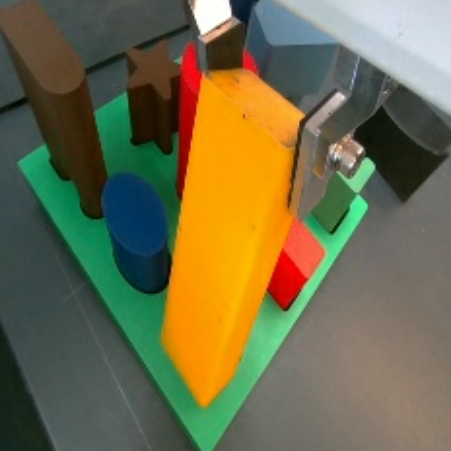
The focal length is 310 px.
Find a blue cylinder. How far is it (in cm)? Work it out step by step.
Location: (133, 210)
Endpoints: (112, 239), (167, 226)
Size in the image = √((167 − 112)² + (239 − 226)²) = 57 px
Real size ≈ 3.5 cm
Distance = focal length × real size / size in the image = 310 × 3.5 / 57 = 19.0 cm
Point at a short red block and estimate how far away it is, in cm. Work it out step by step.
Location: (302, 255)
Endpoints: (277, 301), (311, 234)
Size in the image = √((311 − 277)² + (301 − 234)²) = 75 px
Real size ≈ 5.5 cm
Distance = focal length × real size / size in the image = 310 × 5.5 / 75 = 22.7 cm
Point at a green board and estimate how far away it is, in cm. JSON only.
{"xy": [138, 317], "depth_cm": 23.1}
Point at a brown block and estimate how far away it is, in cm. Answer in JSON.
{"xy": [152, 88], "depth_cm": 25.8}
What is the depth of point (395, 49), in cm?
6.6
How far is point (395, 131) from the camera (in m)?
0.364
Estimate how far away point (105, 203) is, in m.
0.202
